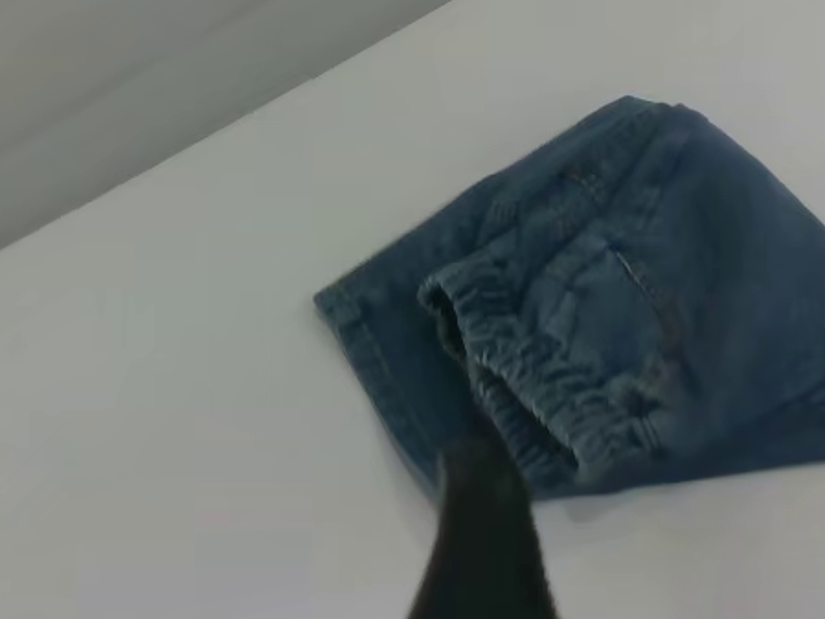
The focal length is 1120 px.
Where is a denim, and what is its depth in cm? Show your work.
Location: (629, 300)
Edges: (416, 469), (819, 224)
Size in pixels = sqrt((819 - 416)**2 + (469 - 224)**2) = 472 px
Actual size ~ 26.2 cm
Distance = focal length * actual size / size in pixels = 1120 * 26.2 / 472 = 62.2 cm
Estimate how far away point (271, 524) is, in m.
0.632
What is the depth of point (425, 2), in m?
0.928
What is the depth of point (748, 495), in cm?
60.1
